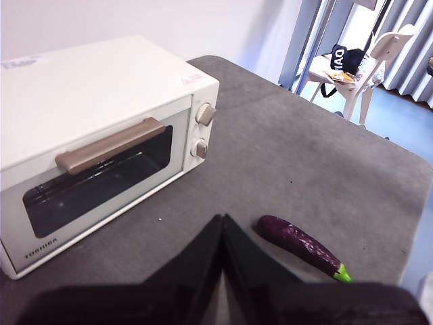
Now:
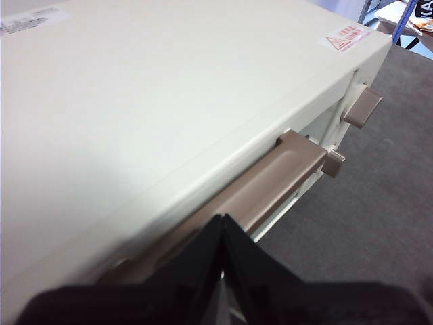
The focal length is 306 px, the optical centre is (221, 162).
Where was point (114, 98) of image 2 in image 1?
[67, 97]
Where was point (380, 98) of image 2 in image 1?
[214, 110]
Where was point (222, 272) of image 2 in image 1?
on the gripper
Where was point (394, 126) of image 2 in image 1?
[264, 139]
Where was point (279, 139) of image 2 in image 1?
[144, 120]
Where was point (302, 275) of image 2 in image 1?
[181, 215]
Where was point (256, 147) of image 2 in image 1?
[129, 120]
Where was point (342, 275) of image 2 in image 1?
[205, 215]
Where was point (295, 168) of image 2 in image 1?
[146, 129]
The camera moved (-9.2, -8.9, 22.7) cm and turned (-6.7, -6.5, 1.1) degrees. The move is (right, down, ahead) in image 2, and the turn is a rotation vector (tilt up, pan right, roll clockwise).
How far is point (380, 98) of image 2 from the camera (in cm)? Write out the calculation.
Same point in image 1: (214, 110)
Lens distortion: small
With the camera's turn undone = (214, 110) rotated by (6.7, 6.5, -1.1) degrees = (248, 72)
Shift in x = 248 - 380 = -132 px
Pixels from centre = 248 - 221 = 27 px
Depth = (focal length × move right - pixels from centre × move ahead) / shift = (306 × (-9.2) - 27 × 22.7) / (-132) = (-2815.2 - 612.9) / (-132) = -3428.1 / (-132) = 26.0 cm
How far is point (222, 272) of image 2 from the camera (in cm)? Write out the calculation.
Same point in image 1: it moves with the camera, so can't triangulate
Depth ≈ 11.8 cm
